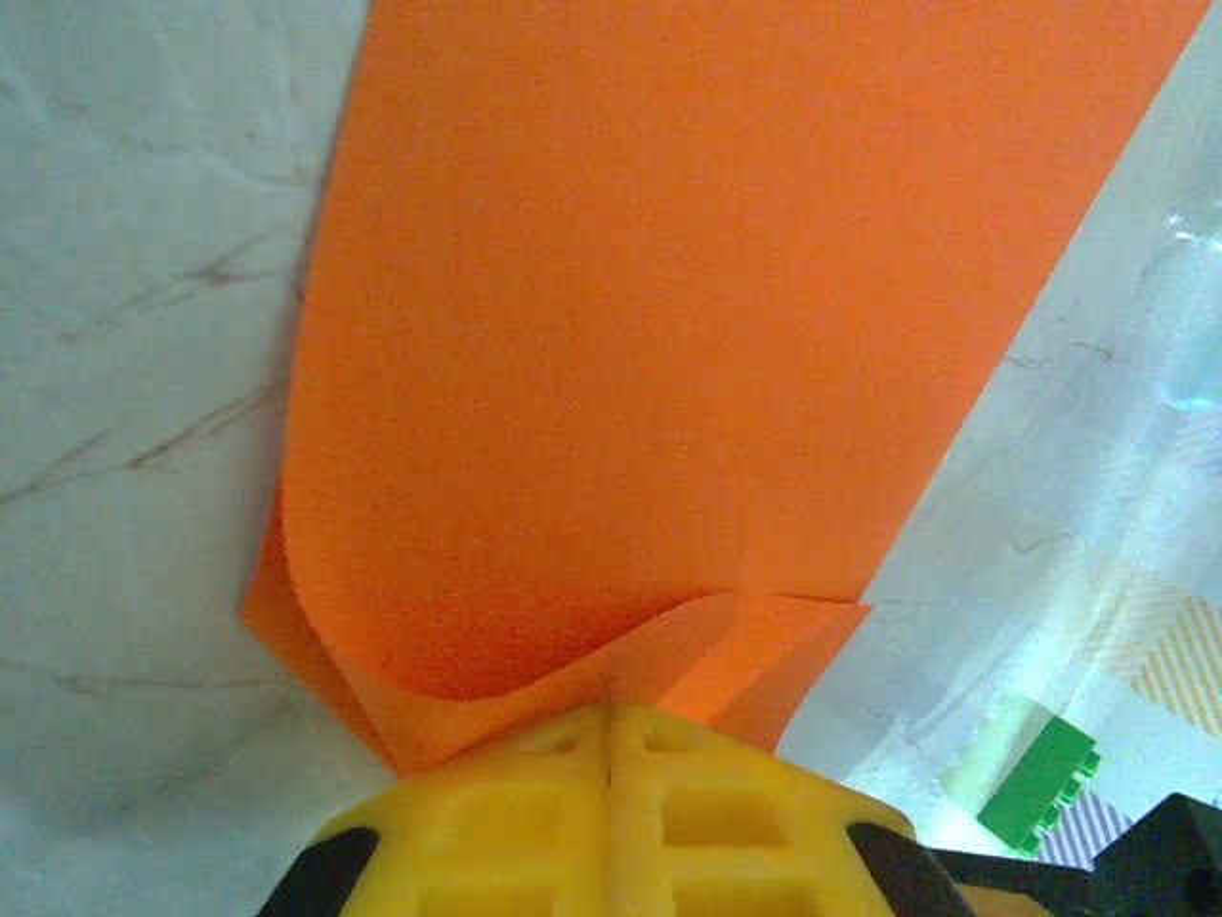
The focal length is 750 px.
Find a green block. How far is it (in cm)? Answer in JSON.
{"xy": [1062, 759], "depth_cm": 34.3}
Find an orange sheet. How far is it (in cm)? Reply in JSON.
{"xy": [676, 277], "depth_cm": 6.8}
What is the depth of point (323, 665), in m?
0.062
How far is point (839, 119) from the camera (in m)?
0.071
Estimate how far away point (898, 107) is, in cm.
7.6
